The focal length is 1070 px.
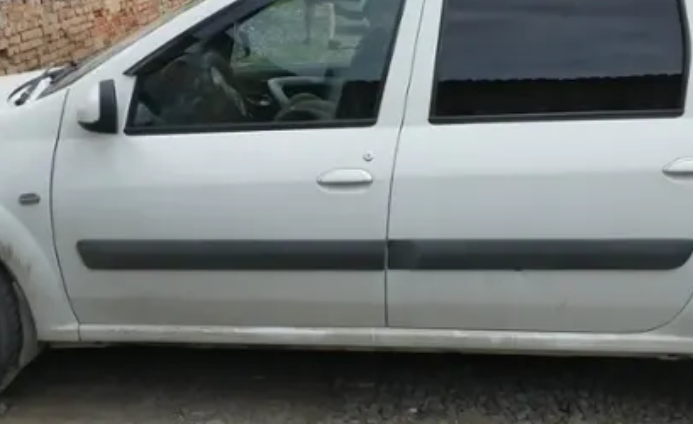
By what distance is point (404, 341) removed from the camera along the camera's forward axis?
3780 mm

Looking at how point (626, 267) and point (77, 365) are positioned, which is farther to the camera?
point (77, 365)

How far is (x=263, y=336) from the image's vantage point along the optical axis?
382 cm

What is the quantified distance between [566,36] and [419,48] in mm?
502

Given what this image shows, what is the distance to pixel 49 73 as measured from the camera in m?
4.27

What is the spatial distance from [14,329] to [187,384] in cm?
70

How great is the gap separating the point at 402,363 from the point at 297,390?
0.47 meters

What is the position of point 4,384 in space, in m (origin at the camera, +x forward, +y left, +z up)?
(3.92, 1.22, -0.61)

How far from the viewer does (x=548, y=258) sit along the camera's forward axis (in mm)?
3572

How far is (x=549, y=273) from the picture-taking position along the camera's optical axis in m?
3.59

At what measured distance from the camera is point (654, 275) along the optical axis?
3576mm

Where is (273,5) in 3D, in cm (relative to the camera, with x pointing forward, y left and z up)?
(375, 25, 72)

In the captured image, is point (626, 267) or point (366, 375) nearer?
point (626, 267)

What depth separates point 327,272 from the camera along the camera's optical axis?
3680 millimetres

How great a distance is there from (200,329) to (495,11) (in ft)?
4.99

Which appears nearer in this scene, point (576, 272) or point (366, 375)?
point (576, 272)

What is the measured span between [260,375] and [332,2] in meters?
1.50

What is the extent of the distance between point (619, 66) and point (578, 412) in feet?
4.24

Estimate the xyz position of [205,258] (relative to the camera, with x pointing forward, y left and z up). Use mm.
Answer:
(3714, 480, -159)

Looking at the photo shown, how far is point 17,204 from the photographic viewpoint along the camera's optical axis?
375 centimetres

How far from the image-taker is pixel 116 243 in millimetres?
3734
